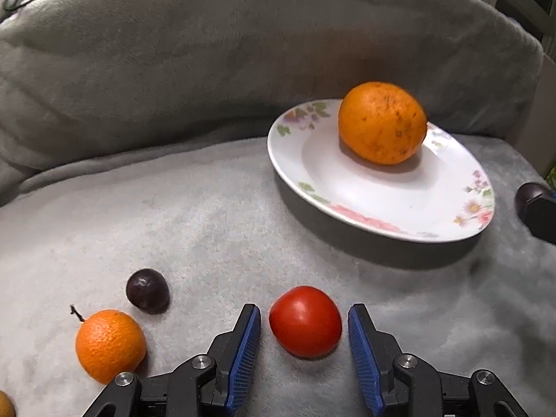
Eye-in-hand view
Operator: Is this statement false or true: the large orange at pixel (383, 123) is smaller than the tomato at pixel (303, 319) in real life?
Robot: False
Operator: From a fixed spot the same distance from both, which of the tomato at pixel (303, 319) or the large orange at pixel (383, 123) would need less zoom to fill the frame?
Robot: The large orange
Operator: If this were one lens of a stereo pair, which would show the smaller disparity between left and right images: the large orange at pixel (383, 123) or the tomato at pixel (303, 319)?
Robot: The large orange
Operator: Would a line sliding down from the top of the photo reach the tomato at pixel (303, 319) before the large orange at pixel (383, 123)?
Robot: No
